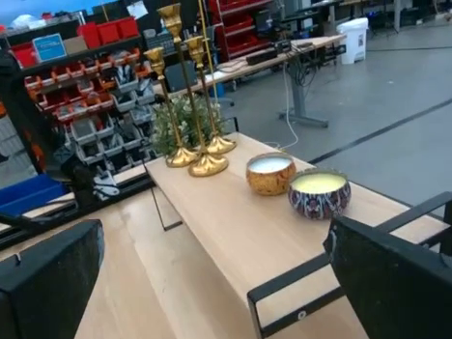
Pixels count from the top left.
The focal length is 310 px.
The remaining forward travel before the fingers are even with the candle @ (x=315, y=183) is 8.3 inches.
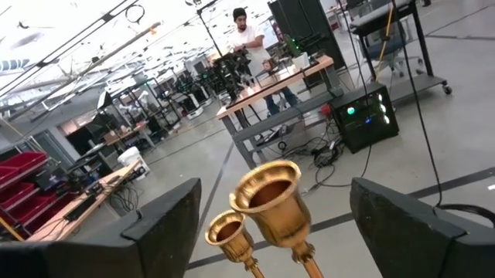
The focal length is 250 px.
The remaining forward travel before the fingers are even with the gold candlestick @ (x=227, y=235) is 1.9 inches.
